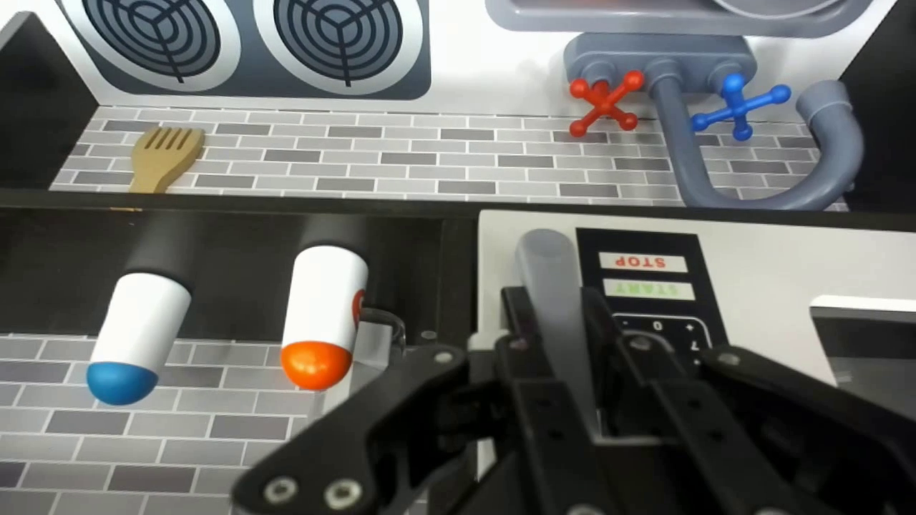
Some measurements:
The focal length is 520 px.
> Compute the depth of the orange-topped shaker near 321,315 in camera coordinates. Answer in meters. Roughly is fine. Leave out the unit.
0.21
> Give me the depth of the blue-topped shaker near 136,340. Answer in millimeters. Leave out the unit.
231
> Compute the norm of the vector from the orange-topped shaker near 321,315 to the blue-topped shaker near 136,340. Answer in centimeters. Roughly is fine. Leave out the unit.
9
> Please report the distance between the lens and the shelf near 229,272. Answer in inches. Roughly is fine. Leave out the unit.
10
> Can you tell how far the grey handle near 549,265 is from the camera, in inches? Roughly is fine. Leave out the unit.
7
